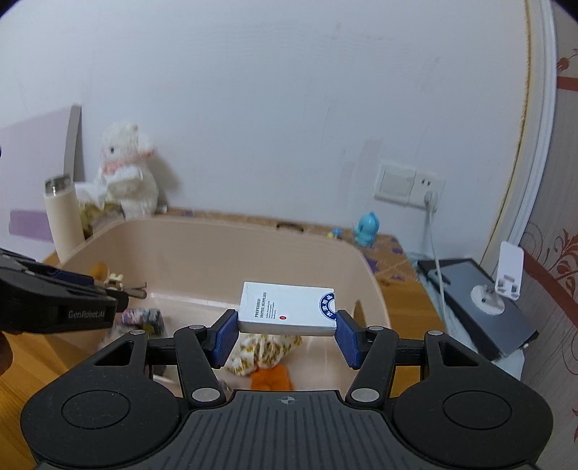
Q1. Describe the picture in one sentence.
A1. A black gripper with rounded pads has a white rectangular item between its fingers, in front of an open pale bin of assorted things on a wooden desk.

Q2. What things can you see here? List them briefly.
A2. gripper, open bin, wooden desk, plush toy, curtain, wall socket

Q3. Depth comparison between the point at column 439, row 125 and the point at column 211, row 295: which is farther?
A3. the point at column 439, row 125

Q4. More than 210 millimeters between the camera and the white box located at column 288, row 308? True or false?
A4. false

Q5. What's the range from the camera to the point at column 186, row 174? No need to be exact.
A5. 592 millimeters

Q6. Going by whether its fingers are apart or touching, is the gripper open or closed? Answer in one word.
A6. Open

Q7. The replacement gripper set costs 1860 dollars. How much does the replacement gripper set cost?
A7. 1860 dollars

